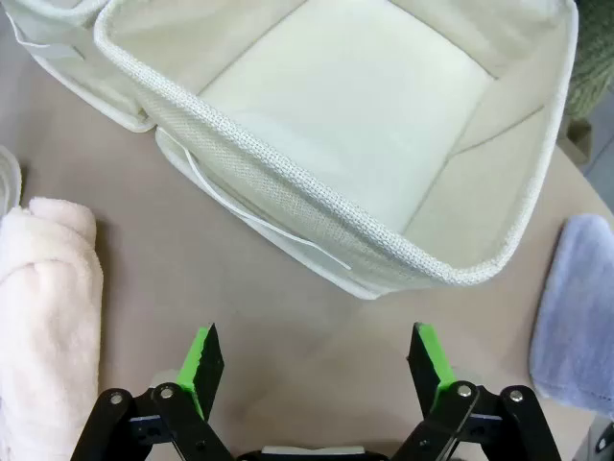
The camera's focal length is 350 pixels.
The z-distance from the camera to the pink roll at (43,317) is 15.5 cm.
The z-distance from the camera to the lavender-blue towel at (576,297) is 23.6 cm.
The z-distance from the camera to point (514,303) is 27.3 cm.
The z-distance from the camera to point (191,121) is 12.9 cm.
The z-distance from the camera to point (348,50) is 28.8 cm.
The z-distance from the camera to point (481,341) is 26.3 cm.
